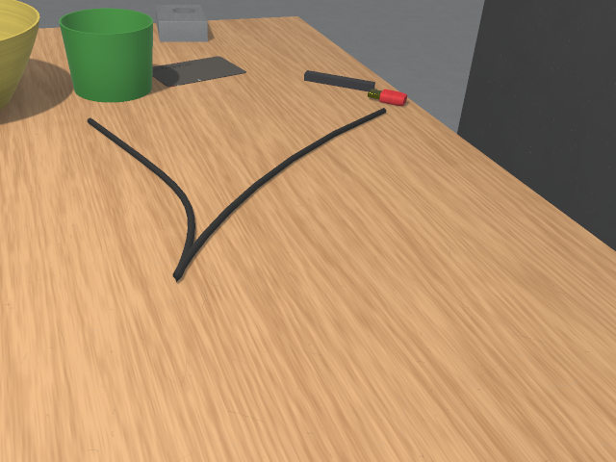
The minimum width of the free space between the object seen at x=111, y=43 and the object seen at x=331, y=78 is 14 centimeters.
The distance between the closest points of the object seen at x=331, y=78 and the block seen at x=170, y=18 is 14 centimeters.
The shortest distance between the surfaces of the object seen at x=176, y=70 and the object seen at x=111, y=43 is 1 centimeter.
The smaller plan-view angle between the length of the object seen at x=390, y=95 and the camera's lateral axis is 22 deg.
